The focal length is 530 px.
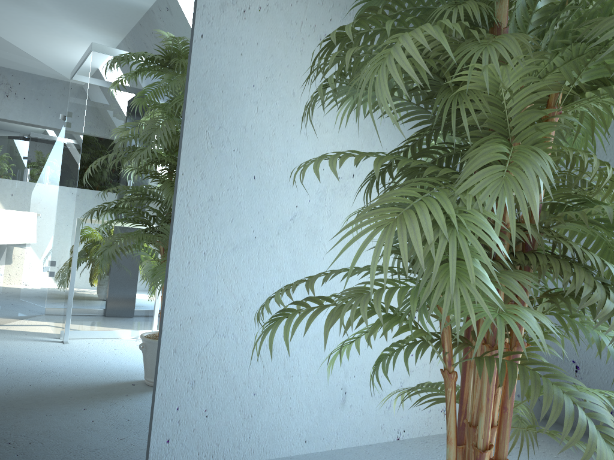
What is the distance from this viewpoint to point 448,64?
1.01m

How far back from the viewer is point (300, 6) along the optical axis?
2.07 metres

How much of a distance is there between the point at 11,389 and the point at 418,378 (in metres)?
1.67

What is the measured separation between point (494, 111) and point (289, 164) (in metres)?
1.15

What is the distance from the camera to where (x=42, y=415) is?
166 centimetres

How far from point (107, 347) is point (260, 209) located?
72cm

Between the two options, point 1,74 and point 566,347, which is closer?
point 1,74

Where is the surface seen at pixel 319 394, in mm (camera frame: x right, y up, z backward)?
(50, -675, -2182)

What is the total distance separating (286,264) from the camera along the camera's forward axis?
208 cm

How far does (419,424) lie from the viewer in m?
2.49

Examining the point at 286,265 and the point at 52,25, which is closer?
the point at 52,25

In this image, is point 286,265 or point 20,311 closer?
point 20,311

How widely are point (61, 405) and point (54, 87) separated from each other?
1.00m

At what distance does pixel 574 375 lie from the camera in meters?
2.63

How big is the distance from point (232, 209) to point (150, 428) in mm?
815

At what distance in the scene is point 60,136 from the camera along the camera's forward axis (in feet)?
5.43

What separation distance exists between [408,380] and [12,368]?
5.29ft

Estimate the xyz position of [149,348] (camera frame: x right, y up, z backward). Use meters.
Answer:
(-0.54, -0.41, -1.82)

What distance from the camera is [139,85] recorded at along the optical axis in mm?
1777

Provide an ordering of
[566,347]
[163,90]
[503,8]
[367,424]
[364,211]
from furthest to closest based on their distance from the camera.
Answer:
1. [566,347]
2. [367,424]
3. [163,90]
4. [503,8]
5. [364,211]

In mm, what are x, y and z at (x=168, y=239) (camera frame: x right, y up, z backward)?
(-480, -34, -1846)

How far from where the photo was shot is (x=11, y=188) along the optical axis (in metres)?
1.59

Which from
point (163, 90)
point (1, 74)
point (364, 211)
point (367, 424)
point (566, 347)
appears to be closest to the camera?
point (364, 211)
